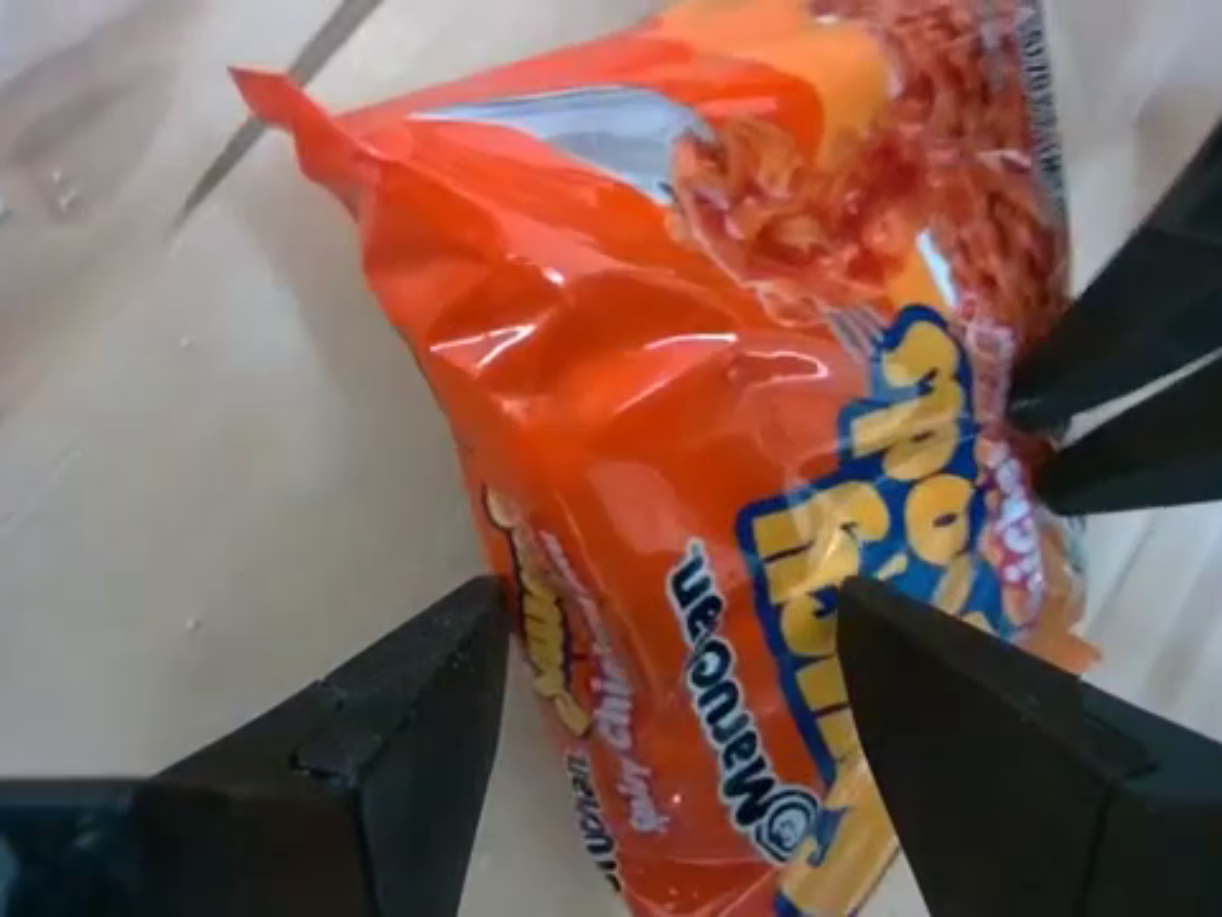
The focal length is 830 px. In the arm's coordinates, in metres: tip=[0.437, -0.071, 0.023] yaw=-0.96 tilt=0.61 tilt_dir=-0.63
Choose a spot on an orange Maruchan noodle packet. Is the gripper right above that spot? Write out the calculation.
Orange Maruchan noodle packet: pixel (714, 220)
Going straight down, the gripper lands at: (676, 610)
Offset right in the picture ≈ 0.001 m
Offset up in the picture ≈ 0.050 m
Picture right, in the arm's axes = (cos(yaw), sin(yaw)) = (cos(-0.96), sin(-0.96)) = (0.574, -0.819)
Picture up, in the arm's axes = (-sin(yaw), cos(yaw)) = (0.819, 0.574)
Move = offset right * picture right + offset up * picture up = 0.001 * (0.574, -0.819) + 0.050 * (0.819, 0.574) = (0.042, 0.028) m
Target = tip + move = (0.437, -0.071) + (0.042, 0.028) = (0.479, -0.043) m
Length of the move = sqrt(0.042^2 + 0.028^2) = 0.050 m
Lined up (within 0.02 m)? 0.050 >= 0.02, so no
